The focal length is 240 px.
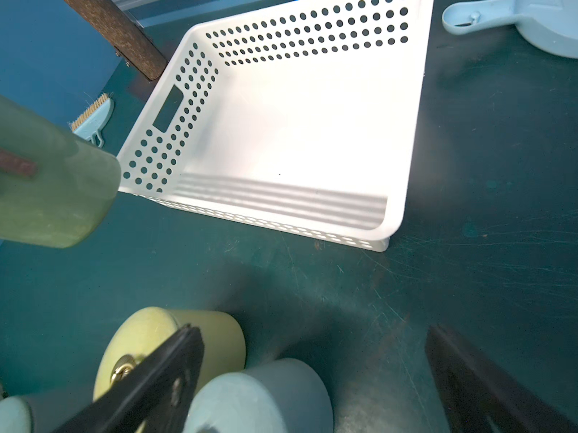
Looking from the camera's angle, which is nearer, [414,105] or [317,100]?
[414,105]

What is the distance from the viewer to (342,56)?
32.6 cm

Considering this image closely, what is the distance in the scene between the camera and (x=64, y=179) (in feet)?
0.57

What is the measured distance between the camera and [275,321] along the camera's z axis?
253 mm

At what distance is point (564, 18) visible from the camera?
212 millimetres

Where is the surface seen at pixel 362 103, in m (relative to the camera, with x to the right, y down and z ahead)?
(0.094, -0.134, 0.295)

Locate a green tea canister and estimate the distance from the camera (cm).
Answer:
[38, 188], 16.5 cm

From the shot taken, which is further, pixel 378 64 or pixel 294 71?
pixel 294 71

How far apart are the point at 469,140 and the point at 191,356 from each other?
284mm

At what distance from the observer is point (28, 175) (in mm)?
160

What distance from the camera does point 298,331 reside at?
240 millimetres

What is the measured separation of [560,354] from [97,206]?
34.6cm

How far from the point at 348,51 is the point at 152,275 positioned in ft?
1.27

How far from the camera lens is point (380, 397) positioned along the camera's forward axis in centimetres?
19.6

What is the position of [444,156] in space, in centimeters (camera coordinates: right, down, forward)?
(16.0, -5.7, 23.5)

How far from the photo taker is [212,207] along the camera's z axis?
23.2 cm

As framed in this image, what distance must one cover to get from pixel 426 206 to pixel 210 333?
0.741 ft

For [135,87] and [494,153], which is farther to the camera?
[135,87]
